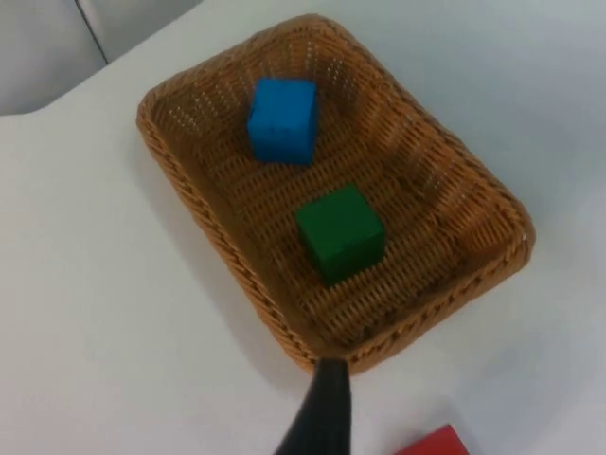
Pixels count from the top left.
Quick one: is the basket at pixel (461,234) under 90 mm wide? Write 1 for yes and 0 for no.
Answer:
0
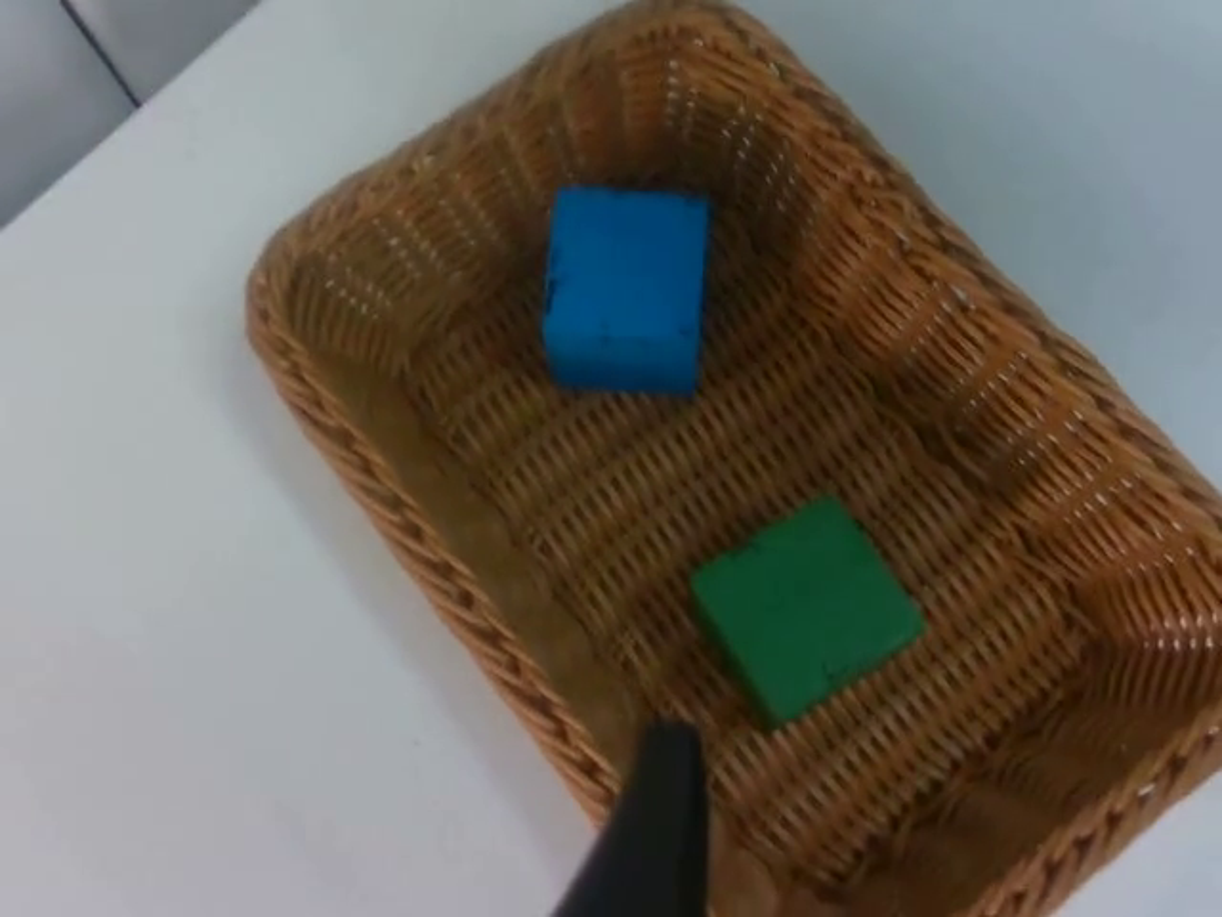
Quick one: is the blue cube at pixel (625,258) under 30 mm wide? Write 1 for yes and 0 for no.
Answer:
0
